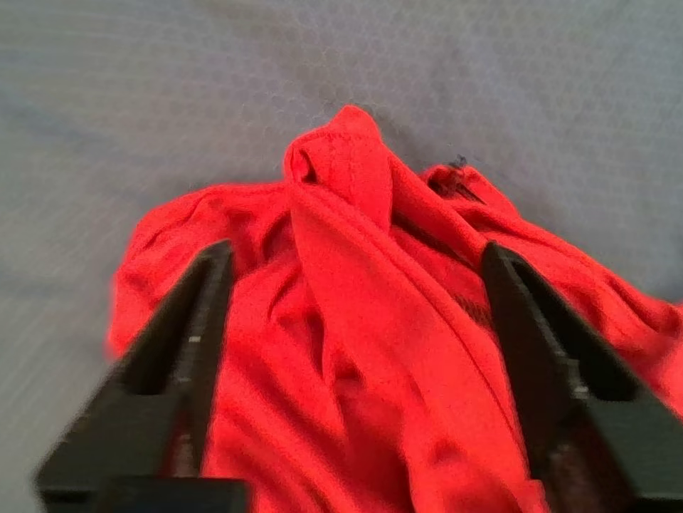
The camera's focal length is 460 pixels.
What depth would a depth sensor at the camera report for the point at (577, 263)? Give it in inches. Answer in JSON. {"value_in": 7.4}
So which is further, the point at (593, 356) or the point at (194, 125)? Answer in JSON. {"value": "point at (194, 125)"}
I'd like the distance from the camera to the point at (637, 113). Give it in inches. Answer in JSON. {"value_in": 8.4}
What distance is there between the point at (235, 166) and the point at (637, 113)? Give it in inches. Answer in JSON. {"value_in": 7.1}
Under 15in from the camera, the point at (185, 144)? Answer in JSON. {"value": true}
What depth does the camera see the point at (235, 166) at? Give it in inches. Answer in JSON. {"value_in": 7.2}
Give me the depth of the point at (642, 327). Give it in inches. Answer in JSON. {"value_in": 7.5}
